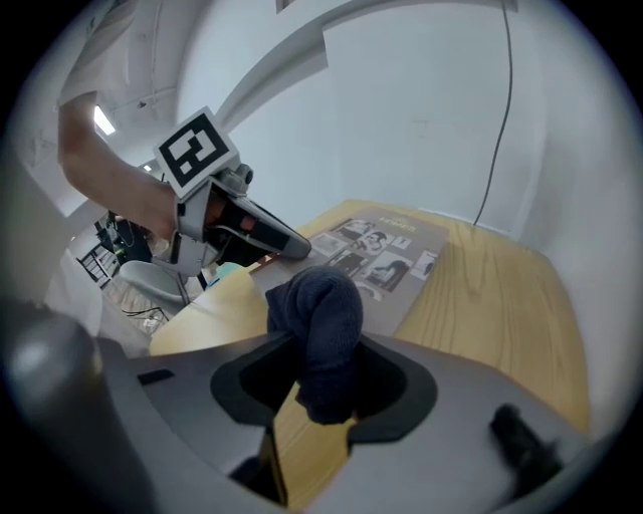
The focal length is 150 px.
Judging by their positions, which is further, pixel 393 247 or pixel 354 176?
pixel 354 176

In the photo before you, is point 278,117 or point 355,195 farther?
point 278,117

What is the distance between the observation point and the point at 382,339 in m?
0.08

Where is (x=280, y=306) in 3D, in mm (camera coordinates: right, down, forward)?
(-31, 38, 107)

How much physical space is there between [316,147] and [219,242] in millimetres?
687

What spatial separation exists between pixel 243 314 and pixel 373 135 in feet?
2.08

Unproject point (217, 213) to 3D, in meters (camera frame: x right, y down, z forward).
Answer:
(-0.104, -0.042, 0.129)

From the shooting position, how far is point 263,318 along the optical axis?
17.0cm

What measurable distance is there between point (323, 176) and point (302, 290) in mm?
728

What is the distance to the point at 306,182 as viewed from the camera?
806 millimetres

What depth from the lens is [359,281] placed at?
159 millimetres

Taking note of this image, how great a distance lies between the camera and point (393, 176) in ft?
1.58

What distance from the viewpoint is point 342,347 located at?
0.258 ft

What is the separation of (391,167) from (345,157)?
7.88 inches

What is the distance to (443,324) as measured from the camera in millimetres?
137

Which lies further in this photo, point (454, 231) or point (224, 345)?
point (454, 231)

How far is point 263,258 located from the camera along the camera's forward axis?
212 millimetres

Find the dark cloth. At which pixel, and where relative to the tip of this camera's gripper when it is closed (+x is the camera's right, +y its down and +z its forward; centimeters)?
(319, 311), offset (0.5, -1.8, -1.4)
